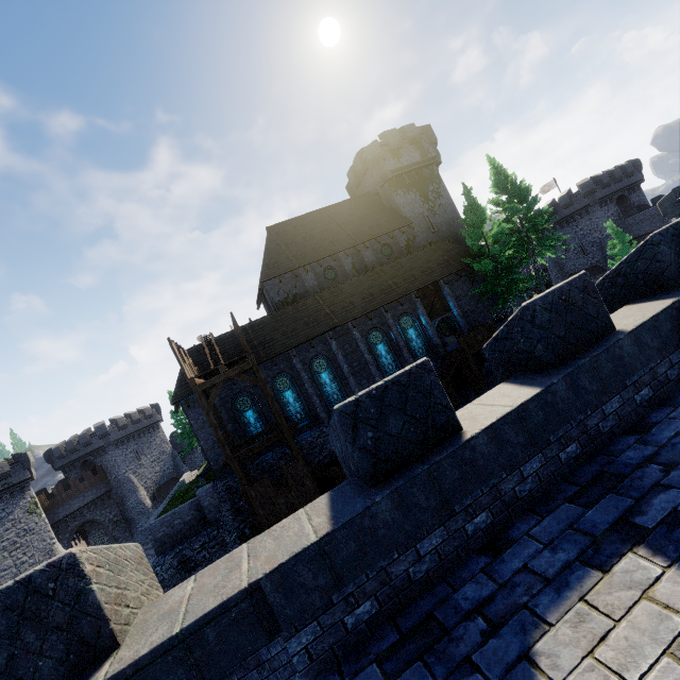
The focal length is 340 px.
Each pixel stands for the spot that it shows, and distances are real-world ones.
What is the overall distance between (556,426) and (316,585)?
3.27 meters

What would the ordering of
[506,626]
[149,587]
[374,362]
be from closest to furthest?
1. [506,626]
2. [149,587]
3. [374,362]

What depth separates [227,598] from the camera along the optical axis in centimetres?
303

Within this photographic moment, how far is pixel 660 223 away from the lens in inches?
1558

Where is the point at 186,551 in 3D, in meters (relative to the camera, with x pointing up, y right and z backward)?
(-12.49, -9.05, -20.03)

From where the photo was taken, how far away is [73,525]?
138 ft

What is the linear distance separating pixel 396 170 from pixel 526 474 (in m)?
33.5

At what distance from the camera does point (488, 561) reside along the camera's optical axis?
3469 mm

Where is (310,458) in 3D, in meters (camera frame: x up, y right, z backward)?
(-8.16, -2.01, -23.41)

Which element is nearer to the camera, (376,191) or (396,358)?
(396,358)

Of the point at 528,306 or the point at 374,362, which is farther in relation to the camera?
the point at 374,362

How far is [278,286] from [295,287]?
1.41m

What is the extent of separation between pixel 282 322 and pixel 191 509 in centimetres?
1359

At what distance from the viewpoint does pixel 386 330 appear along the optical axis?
2697 centimetres

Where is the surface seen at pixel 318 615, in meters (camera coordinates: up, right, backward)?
(-2.58, -0.20, -3.18)

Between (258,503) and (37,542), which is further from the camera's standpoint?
(37,542)

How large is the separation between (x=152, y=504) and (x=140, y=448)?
8175 millimetres

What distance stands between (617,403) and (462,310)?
25.8 metres

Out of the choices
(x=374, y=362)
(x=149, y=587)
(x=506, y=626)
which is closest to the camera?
(x=506, y=626)

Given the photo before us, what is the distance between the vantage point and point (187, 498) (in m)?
22.6

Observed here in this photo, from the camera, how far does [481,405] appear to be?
15.2 feet

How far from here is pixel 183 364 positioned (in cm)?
1677

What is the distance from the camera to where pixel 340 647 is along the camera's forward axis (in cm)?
319
